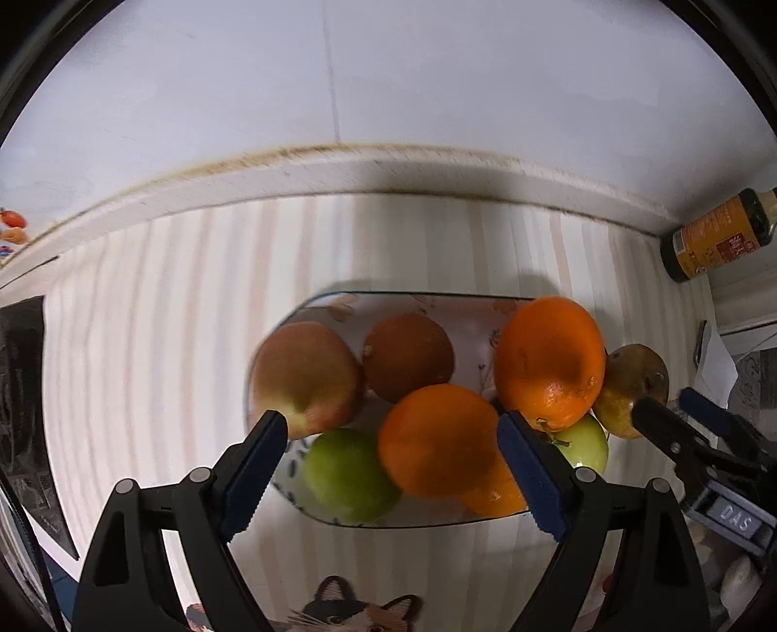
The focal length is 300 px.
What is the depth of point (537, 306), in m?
0.161
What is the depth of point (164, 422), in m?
0.192
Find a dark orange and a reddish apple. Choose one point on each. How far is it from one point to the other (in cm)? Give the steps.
Dark orange: at (408, 355), depth ≈ 15.6 cm
Reddish apple: at (306, 375), depth ≈ 14.1 cm
Difference across the image ≈ 5.1 cm
Depth difference = 15.6 − 14.1 = 1.5 cm
Total distance = √(difference across the image² + depth difference²) = √(5.1² + 1.5²) = 5.3 cm
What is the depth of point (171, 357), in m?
0.201
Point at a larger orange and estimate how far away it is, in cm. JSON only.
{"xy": [549, 360], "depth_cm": 14.2}
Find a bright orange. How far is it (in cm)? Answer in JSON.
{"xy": [440, 440], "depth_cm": 12.2}
